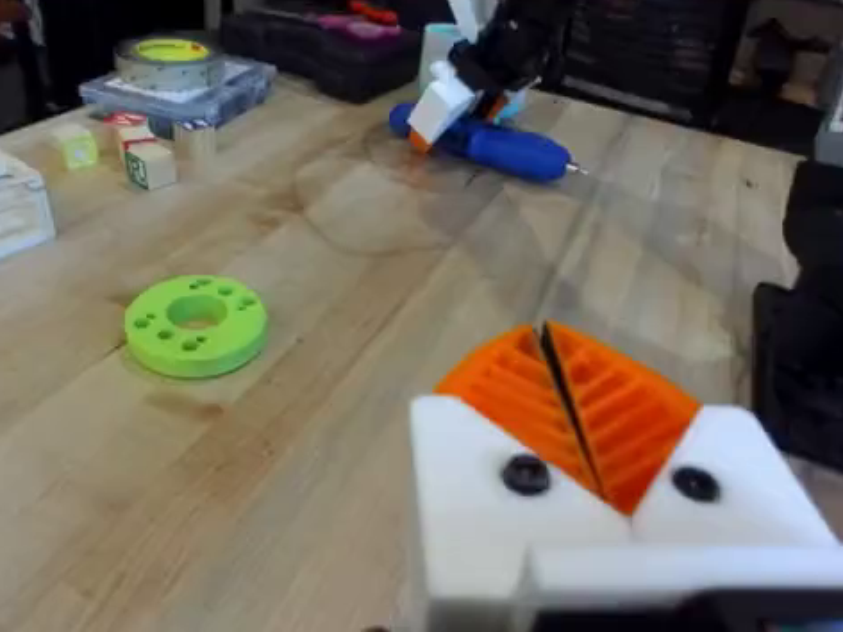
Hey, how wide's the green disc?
0.085 m

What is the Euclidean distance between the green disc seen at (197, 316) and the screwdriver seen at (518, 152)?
0.380 m

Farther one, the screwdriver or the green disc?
the screwdriver

